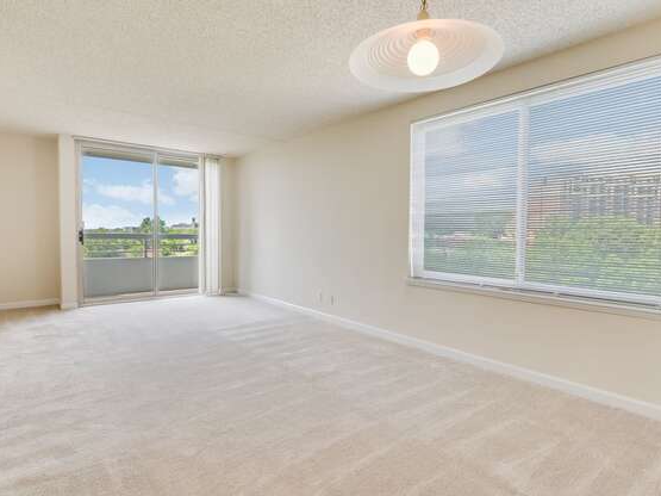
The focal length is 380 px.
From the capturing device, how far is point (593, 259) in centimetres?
259

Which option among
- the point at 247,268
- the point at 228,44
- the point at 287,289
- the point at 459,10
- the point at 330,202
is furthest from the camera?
the point at 247,268

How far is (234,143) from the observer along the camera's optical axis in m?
5.91

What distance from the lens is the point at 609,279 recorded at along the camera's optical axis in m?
2.53

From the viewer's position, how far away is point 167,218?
258 inches

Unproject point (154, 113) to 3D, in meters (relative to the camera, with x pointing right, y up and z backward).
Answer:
(-2.01, 1.53, -4.38)

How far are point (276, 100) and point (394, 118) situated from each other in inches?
49.0

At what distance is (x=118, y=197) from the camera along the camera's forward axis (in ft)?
20.0

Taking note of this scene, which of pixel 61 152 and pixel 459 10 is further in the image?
pixel 61 152

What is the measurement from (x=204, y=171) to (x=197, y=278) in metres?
1.94

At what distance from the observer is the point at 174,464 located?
1.90 meters

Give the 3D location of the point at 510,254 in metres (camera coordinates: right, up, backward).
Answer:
(1.51, -0.05, -3.08)

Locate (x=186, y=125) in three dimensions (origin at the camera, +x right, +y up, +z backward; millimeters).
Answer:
(-1834, 1562, -4889)

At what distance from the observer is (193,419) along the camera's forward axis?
2.36 meters

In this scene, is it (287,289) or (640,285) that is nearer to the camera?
(640,285)

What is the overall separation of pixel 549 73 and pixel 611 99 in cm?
49

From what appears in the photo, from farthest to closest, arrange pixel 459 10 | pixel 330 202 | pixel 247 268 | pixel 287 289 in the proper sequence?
pixel 247 268
pixel 287 289
pixel 330 202
pixel 459 10

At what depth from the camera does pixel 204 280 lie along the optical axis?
6857 mm

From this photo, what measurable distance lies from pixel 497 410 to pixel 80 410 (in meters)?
2.70

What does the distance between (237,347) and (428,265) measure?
2084mm

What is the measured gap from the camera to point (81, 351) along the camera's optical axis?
369 cm

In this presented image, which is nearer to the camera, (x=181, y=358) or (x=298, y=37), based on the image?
(x=298, y=37)

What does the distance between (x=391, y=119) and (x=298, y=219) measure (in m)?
2.05
